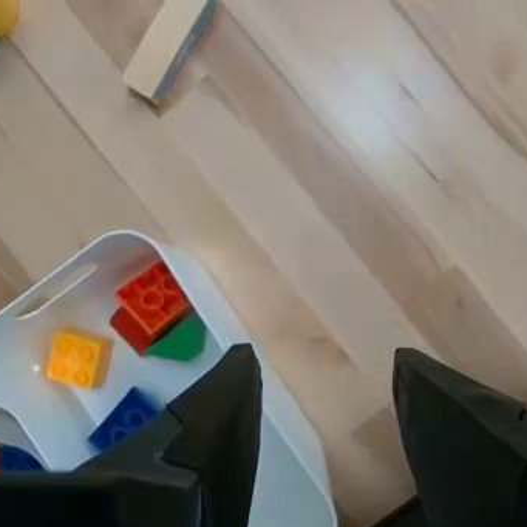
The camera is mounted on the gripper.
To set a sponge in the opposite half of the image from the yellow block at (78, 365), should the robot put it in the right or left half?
right
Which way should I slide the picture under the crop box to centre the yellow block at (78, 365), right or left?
right
